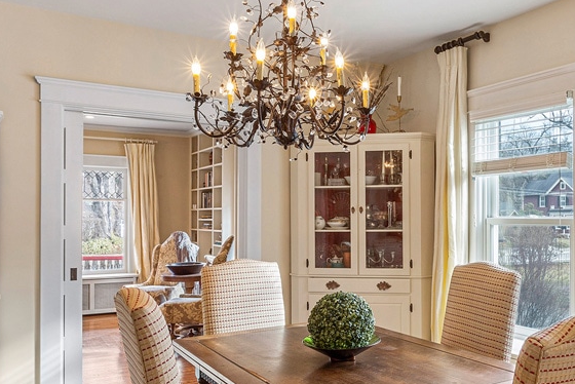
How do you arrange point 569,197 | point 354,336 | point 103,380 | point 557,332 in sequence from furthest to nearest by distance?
point 103,380 → point 569,197 → point 354,336 → point 557,332

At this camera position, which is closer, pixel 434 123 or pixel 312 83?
pixel 312 83

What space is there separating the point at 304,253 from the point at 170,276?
158 centimetres

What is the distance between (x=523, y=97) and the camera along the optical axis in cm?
334

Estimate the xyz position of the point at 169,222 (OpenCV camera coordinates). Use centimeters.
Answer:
(-156, 44, 821)

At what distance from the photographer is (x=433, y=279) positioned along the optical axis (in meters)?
3.92

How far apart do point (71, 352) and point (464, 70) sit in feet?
10.7

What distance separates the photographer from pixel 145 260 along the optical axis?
7.98 metres

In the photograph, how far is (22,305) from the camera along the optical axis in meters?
3.76

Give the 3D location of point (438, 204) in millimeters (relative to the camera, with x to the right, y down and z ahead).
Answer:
(1100, 92, 3886)

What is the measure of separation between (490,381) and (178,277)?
3.81 meters

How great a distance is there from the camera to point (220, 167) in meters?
6.51

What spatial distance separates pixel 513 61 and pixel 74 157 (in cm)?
295

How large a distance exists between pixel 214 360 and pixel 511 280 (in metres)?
1.34

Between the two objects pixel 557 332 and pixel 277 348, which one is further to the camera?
pixel 277 348

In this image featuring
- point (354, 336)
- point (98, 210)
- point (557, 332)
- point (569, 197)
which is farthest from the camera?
point (98, 210)

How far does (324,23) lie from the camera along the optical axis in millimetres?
3753

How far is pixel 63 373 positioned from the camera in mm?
3868

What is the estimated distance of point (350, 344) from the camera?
2017 mm

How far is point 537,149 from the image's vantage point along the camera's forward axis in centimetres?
330

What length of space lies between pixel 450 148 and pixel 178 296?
366 cm

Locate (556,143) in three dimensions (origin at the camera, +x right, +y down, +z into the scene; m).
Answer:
(1.64, -0.31, 3.18)

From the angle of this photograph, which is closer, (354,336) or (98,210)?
(354,336)
